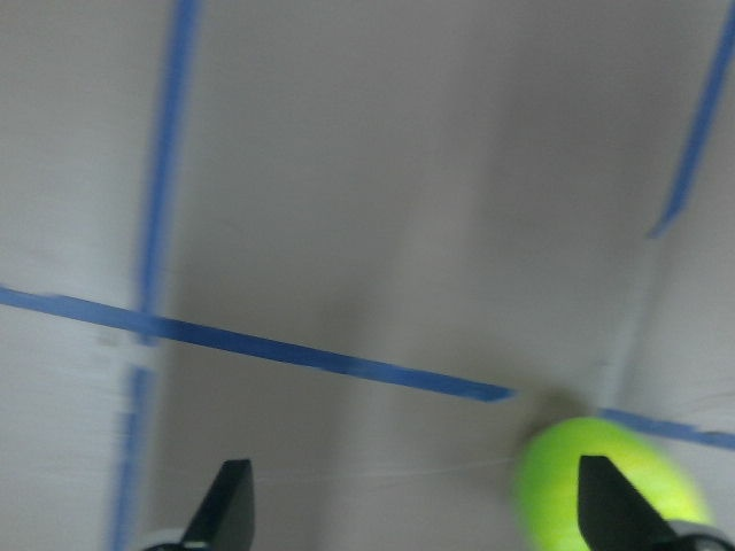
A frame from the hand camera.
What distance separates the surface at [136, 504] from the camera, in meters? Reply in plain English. From the viewpoint of this photo, the surface at [136, 504] is 0.277 m away.
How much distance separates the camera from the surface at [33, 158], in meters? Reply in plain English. Measured from the camera, the surface at [33, 158] is 0.239 m away.
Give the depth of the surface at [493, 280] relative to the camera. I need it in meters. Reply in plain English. Looking through the camera, the surface at [493, 280] is about 0.272 m away.
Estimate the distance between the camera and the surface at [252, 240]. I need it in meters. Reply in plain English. The surface at [252, 240] lies at roughly 0.256 m from the camera.
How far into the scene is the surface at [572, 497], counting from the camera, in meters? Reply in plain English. The distance from the camera to the surface at [572, 497] comes out to 0.275 m.
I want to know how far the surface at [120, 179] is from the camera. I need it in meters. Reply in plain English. Relative to the camera, the surface at [120, 179] sits at a depth of 0.244 m.
